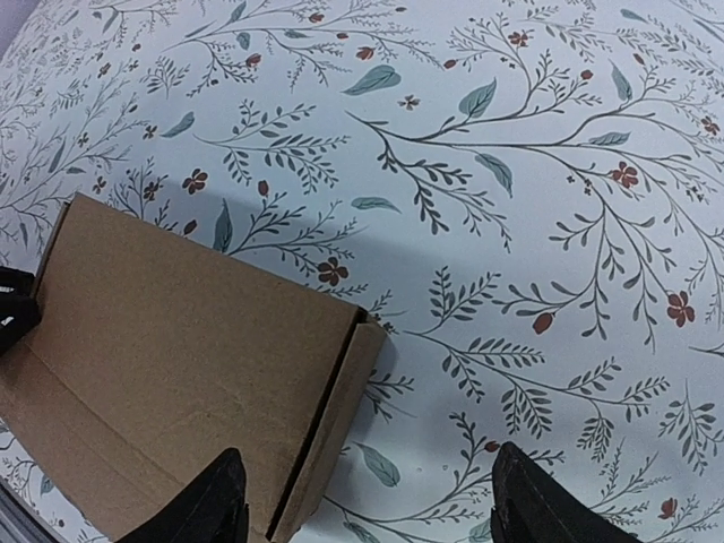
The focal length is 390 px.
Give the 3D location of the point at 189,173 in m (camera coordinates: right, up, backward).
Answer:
(-0.106, 0.058, -0.215)

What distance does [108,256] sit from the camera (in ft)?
0.501

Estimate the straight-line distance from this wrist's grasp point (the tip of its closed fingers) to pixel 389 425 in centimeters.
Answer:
7.4

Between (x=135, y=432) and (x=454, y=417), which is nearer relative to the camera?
(x=135, y=432)

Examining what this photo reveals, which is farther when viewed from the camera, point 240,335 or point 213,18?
point 213,18

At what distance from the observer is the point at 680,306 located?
150mm

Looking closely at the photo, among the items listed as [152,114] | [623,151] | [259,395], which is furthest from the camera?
[152,114]

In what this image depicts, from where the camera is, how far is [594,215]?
16.8 cm

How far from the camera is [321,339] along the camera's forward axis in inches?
4.99

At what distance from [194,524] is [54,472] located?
141 mm

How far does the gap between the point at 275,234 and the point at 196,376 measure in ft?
0.287

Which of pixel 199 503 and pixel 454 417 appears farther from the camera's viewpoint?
pixel 454 417

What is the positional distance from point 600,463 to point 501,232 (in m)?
0.122

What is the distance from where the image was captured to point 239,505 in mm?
86

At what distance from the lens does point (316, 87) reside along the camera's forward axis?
0.212m

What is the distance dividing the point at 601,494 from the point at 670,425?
49 mm

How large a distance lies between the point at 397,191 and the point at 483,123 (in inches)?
2.40

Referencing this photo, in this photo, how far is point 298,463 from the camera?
11.8cm

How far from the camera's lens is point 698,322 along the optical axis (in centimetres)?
14.5

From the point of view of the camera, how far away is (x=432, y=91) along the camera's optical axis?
7.81 inches

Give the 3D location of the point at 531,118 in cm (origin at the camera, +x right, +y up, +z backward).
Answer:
(9.1, 8.2, -18.5)

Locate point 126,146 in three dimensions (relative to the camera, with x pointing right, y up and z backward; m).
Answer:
(-0.172, 0.089, -0.234)

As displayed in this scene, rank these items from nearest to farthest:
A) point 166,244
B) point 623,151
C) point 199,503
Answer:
point 199,503 → point 166,244 → point 623,151

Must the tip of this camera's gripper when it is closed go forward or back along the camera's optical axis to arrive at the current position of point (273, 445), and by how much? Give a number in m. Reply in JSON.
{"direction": "forward", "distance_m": 0.027}

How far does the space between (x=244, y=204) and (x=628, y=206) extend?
0.205 m

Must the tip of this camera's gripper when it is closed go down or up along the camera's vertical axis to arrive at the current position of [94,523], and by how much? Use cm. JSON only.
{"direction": "down", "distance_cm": 6.1}

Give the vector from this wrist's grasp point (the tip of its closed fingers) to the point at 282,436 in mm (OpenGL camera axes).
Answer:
(-29, -4, -28)
